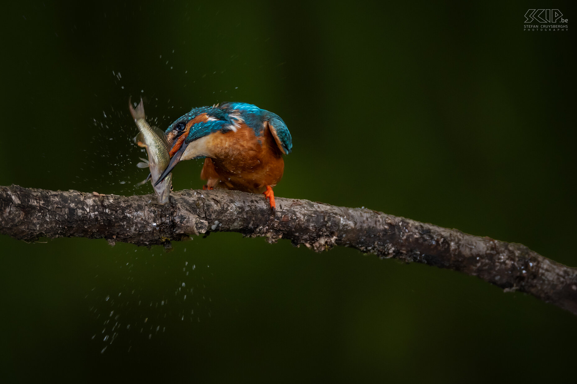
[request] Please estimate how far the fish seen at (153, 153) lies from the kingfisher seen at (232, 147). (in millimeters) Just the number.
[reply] 78
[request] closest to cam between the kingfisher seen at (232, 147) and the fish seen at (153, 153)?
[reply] fish
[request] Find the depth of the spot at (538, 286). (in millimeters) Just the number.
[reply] 384
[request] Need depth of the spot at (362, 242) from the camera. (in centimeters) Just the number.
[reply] 38.7
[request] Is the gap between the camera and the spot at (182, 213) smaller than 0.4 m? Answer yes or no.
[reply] Yes.
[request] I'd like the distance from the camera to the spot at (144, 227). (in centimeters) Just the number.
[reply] 31.8
